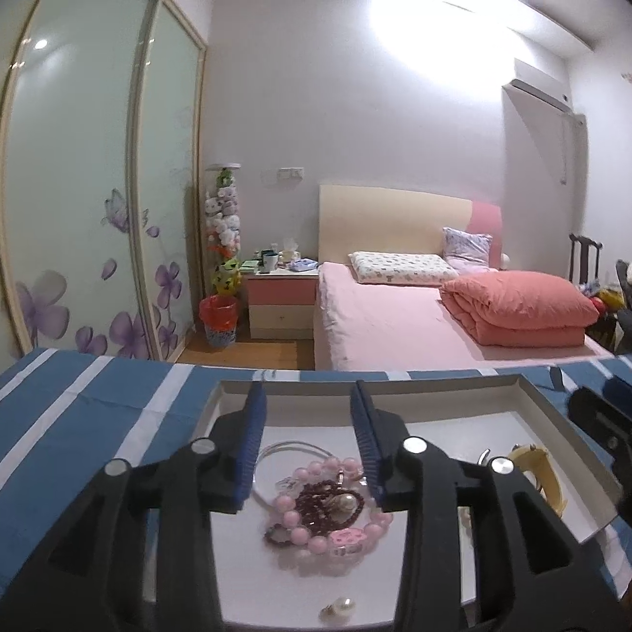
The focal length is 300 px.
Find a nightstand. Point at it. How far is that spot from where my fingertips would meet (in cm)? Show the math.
Where the fingertips would meet: at (308, 394), depth ≈ 13.1 cm
Nightstand: at (281, 297), depth ≈ 188.1 cm
Ahead = object depth - fingertip depth = 188.1 - 13.1 = 175.0 cm
Right of the fingertips ≈ -17.5 cm
Down from the fingertips ≈ -15.7 cm
Distance = √(ahead² + right² + down²) = √(175.0² + (-17.5)² + (-15.7)²) = 176.6 cm
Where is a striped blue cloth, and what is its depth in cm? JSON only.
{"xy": [79, 409], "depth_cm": 24.5}
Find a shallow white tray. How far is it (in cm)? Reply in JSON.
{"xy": [467, 415], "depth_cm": 26.0}
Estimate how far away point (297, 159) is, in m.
1.89
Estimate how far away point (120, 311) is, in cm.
116.1
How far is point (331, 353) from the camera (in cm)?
107.4
